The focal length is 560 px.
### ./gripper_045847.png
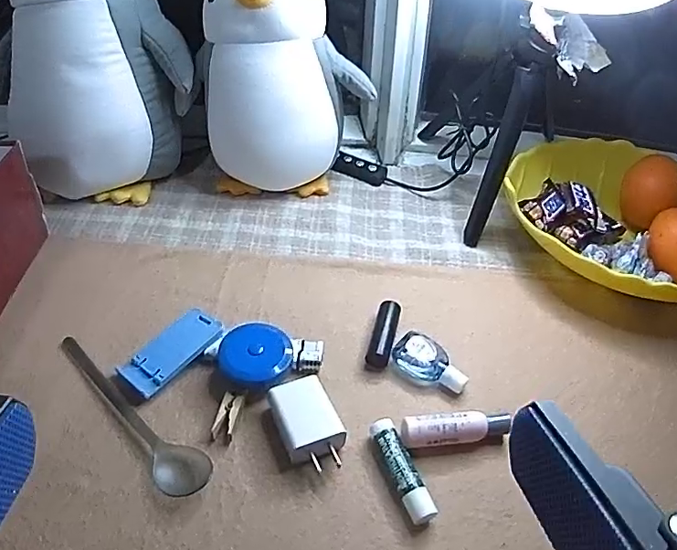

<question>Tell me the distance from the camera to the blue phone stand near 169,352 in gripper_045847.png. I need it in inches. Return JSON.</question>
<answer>{"answer_in": 14.9}</answer>
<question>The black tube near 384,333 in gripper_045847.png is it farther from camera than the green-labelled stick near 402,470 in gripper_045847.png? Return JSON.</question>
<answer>{"answer": true}</answer>
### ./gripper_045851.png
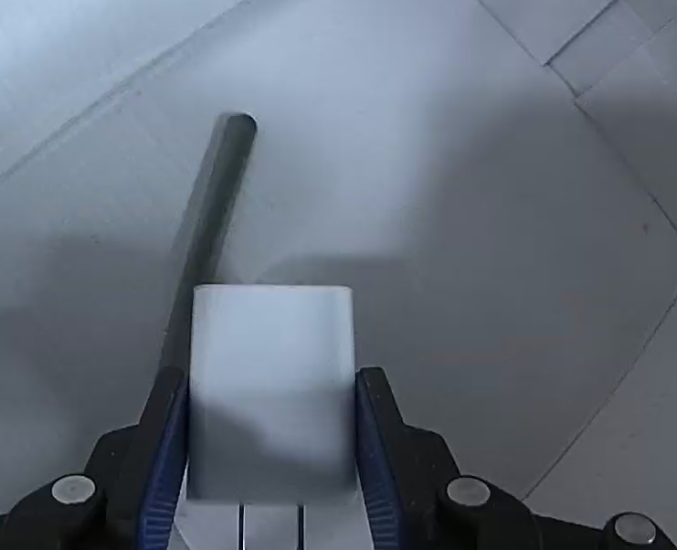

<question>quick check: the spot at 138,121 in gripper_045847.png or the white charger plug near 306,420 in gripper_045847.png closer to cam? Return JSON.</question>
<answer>{"answer": "white charger plug near 306,420 in gripper_045847.png"}</answer>
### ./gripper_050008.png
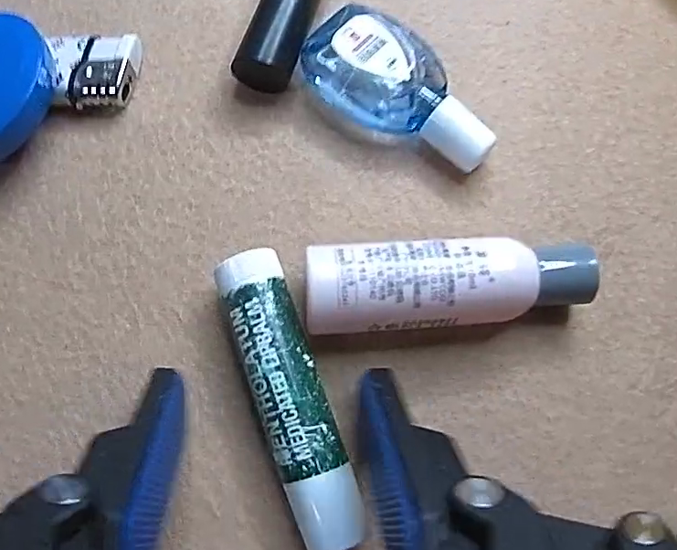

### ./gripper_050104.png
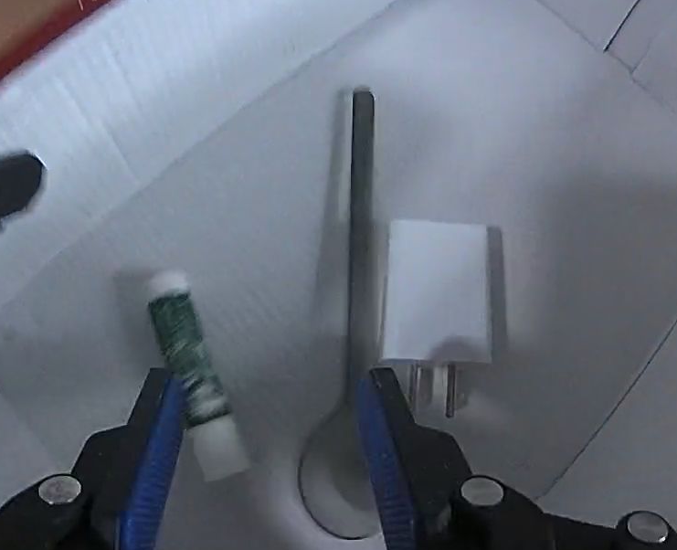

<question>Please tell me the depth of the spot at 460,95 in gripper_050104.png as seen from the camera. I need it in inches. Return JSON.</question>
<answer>{"answer_in": 8.8}</answer>
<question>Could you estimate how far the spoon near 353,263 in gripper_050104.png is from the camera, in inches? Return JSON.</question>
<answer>{"answer_in": 7.9}</answer>
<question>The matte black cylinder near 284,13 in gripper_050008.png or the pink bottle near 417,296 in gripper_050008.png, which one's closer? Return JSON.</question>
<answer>{"answer": "pink bottle"}</answer>
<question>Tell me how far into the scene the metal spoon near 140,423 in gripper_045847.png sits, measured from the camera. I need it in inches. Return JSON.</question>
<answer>{"answer_in": 13.4}</answer>
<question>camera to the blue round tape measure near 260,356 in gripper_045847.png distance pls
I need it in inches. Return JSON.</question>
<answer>{"answer_in": 14.4}</answer>
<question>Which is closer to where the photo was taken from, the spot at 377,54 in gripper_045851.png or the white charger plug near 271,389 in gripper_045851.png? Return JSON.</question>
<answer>{"answer": "white charger plug near 271,389 in gripper_045851.png"}</answer>
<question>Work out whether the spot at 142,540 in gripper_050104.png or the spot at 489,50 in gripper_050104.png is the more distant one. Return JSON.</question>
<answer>{"answer": "spot at 489,50 in gripper_050104.png"}</answer>
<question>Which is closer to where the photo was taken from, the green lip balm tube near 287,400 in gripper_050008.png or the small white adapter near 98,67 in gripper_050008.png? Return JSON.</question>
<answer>{"answer": "green lip balm tube"}</answer>
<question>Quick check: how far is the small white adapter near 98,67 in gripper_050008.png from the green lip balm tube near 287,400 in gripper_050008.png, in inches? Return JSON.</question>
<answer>{"answer_in": 4.1}</answer>
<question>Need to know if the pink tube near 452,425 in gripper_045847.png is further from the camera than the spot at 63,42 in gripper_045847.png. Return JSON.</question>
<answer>{"answer": false}</answer>
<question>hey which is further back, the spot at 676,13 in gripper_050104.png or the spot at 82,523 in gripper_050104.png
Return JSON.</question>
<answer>{"answer": "spot at 676,13 in gripper_050104.png"}</answer>
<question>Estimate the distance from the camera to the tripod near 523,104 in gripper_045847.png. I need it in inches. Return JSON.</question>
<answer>{"answer_in": 17.4}</answer>
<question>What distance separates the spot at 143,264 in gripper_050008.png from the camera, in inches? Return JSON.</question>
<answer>{"answer_in": 5.5}</answer>
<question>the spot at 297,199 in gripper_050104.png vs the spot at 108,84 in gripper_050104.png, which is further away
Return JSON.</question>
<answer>{"answer": "spot at 297,199 in gripper_050104.png"}</answer>
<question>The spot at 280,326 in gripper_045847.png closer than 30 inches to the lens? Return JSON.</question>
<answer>{"answer": true}</answer>
